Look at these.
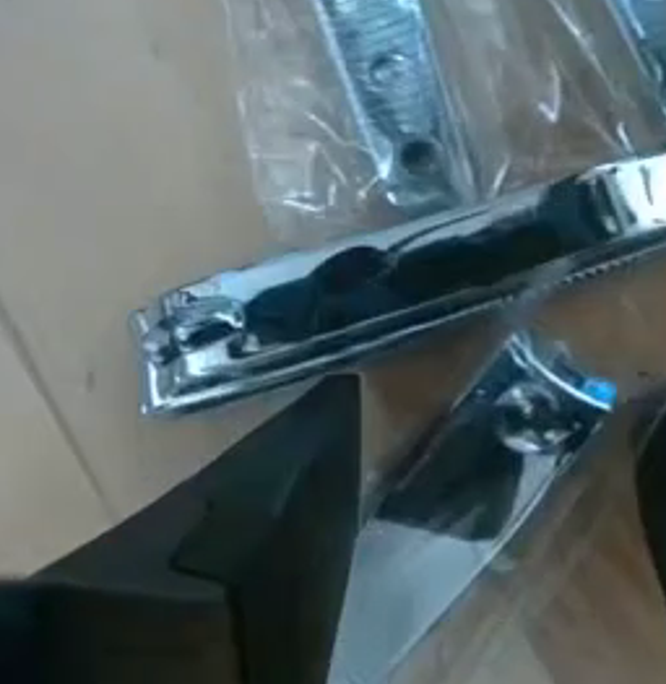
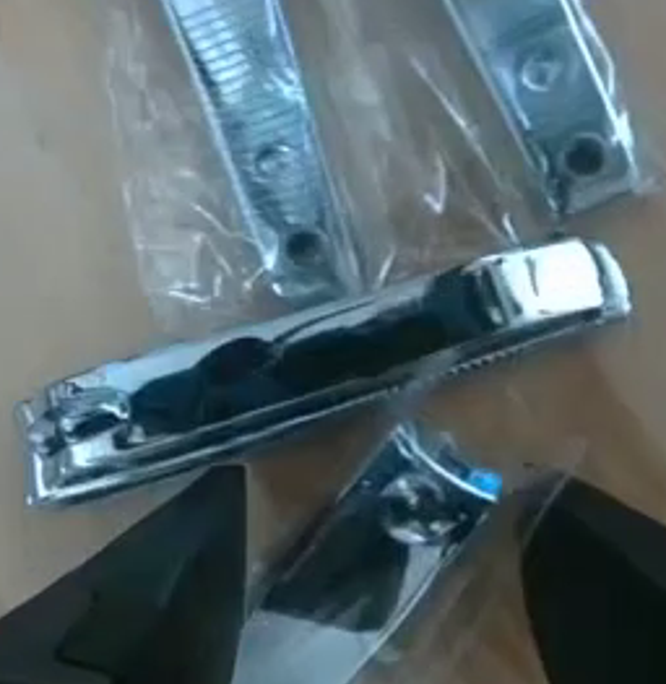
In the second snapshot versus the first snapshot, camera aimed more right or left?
Right

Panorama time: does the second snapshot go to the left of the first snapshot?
No

